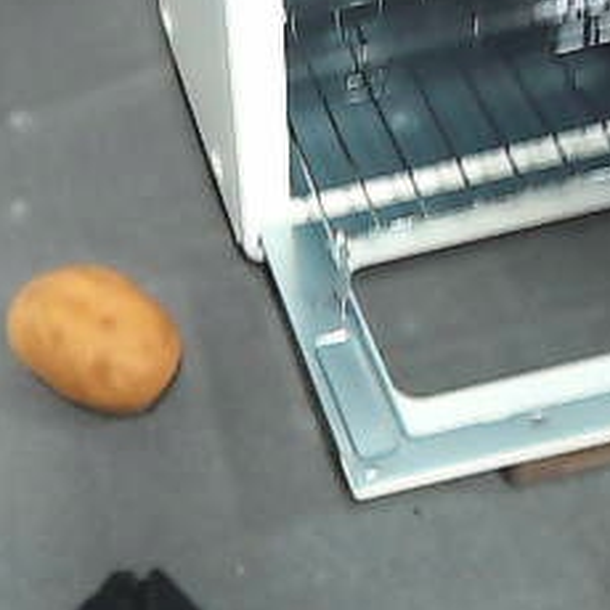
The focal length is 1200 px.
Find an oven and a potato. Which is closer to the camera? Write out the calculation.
Oven: at (542, 78), depth ≈ 64.9 cm
Potato: at (94, 335), depth ≈ 56.1 cm
Compare the depths: 56.1 < 64.9
Closer to the camera: potato
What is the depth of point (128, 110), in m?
0.726
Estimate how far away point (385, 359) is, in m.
0.595
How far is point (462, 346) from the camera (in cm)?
59.5
